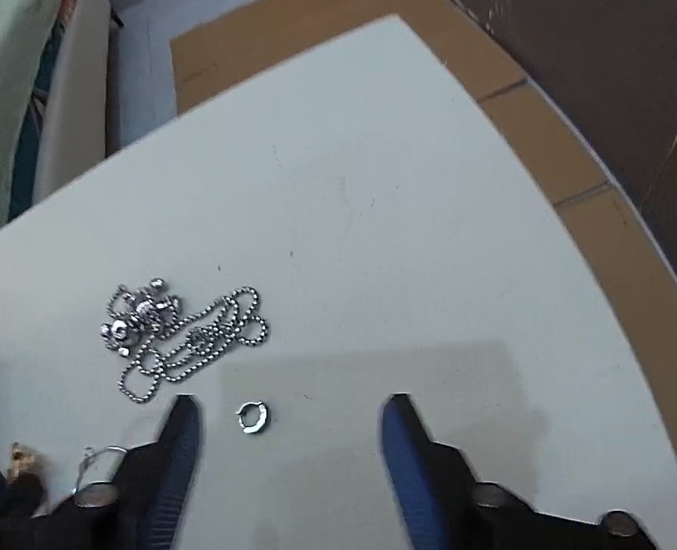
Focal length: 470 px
Estimate the true distance between the point at (487,339) and the point at (443,1). No need to be exact. Don't use digits.
thirty-nine inches
Estimate the true distance between the point at (646,489) and the point at (564,385). No need to be exact. Don't use digits.
two inches
Estimate the true distance between the point at (411,388) and the point at (144,113). No need to be exact. Don't use digits.
forty-two inches
Would you say the point at (564,385) or the point at (144,113) is farther from the camera?
the point at (144,113)
Judge whether the point at (527,524) lies more than 1.3 inches away from the camera.
yep
What's the distance to the point at (487,339) from the camera position? No need to be exact. Don't use digits.
six inches
What is the depth value of the point at (443,1)? No need to be exact. Don't use digits.
thirty-five inches
